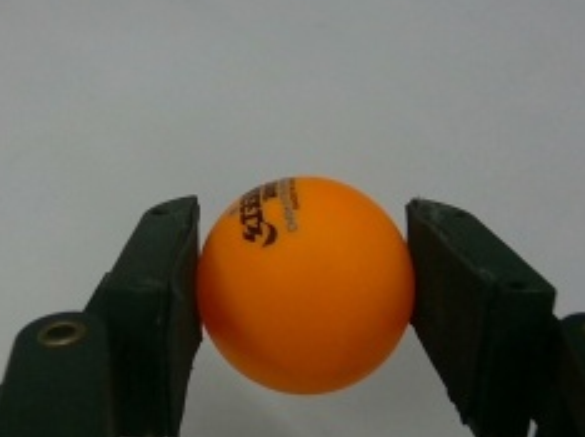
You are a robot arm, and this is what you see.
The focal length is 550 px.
Q: For the orange ball, is its width over 0.019m? Return a boolean.
A: true
Q: what is distance of the orange ball to the camera
Round it.
A: 0.08m
